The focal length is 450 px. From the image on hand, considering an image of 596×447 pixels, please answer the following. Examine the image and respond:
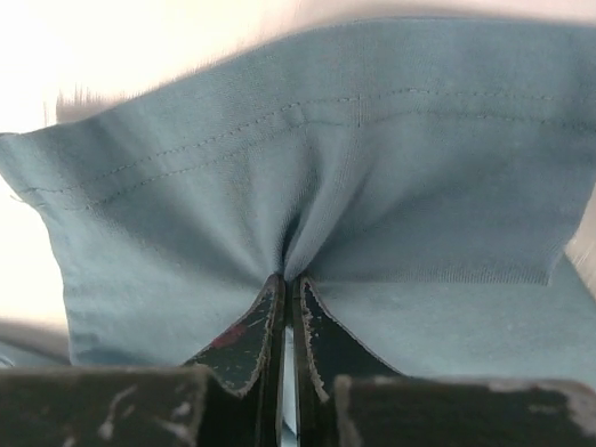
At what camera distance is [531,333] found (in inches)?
5.89

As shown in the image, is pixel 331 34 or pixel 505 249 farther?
pixel 505 249

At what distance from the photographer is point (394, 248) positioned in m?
0.14

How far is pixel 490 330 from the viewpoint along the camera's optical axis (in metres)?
0.15

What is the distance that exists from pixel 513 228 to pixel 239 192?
0.08 meters

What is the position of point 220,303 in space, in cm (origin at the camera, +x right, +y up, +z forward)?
(-2.6, -2.7, 15.1)

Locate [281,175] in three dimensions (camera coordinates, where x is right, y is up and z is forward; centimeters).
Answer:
(-0.5, 1.4, 12.6)

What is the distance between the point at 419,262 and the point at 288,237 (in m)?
0.04

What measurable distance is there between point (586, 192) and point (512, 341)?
5.7cm

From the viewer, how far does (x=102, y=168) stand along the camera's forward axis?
13.0 cm

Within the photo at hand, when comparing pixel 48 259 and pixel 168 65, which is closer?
pixel 168 65

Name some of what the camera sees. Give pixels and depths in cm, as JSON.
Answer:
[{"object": "hemmed cloth", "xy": [337, 162], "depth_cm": 12.3}]

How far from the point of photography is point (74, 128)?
0.408ft

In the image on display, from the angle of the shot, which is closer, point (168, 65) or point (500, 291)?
point (168, 65)

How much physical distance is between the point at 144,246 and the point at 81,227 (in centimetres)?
2.0

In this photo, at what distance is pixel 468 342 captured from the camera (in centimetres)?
15.3

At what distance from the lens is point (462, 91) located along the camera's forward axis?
0.11 metres

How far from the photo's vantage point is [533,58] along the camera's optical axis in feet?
0.35
